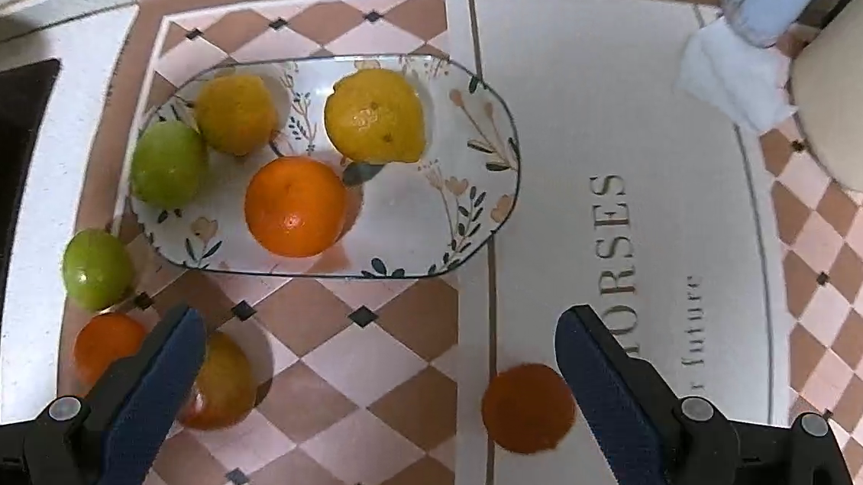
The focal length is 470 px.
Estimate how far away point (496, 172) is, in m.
0.306
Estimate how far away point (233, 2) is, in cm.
41.1
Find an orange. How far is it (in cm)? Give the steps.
Location: (295, 196)
Edge pixels: (244, 206), (345, 206)
Apparent size = 345 - 244 = 101 px
Real size: about 6.2 cm
Depth = focal length * real size / apparent size = 470 * 6.2 / 101 = 28.9 cm
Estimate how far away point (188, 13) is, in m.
0.415
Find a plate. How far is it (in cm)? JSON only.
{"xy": [418, 221], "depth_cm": 31.1}
